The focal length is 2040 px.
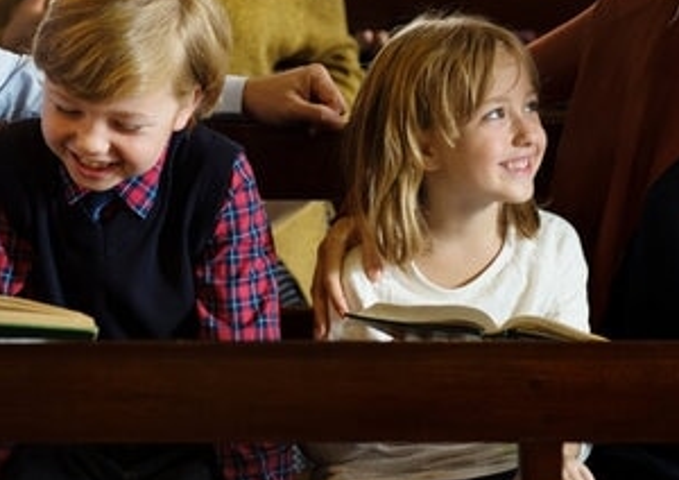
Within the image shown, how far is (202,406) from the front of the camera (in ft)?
6.29

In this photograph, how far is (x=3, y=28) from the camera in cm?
363

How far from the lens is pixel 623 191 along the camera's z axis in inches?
106

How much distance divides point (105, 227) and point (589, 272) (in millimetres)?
654

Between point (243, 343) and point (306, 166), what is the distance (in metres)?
1.03

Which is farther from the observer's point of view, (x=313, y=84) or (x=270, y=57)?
(x=270, y=57)

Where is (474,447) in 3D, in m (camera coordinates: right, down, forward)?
(0.16, 0.25, 2.52)

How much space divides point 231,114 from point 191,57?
18.2 inches

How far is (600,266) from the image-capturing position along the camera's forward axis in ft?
8.83

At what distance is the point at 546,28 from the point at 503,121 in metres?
1.62

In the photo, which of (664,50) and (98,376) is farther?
(664,50)

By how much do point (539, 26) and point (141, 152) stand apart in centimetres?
182

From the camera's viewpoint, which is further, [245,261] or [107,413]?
[245,261]

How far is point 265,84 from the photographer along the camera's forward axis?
2.93m

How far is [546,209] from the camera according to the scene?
2.88 metres

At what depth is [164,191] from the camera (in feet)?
8.32

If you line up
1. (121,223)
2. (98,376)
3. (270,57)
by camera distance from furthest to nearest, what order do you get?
(270,57) > (121,223) > (98,376)

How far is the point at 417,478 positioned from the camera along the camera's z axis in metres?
2.51

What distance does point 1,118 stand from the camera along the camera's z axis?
3.01 meters

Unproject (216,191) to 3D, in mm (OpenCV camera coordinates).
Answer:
(-153, -60, 2526)

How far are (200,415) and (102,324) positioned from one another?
0.63 meters

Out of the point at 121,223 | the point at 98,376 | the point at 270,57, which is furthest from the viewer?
the point at 270,57

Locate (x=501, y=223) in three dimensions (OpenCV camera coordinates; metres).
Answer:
(0.21, -0.02, 2.62)
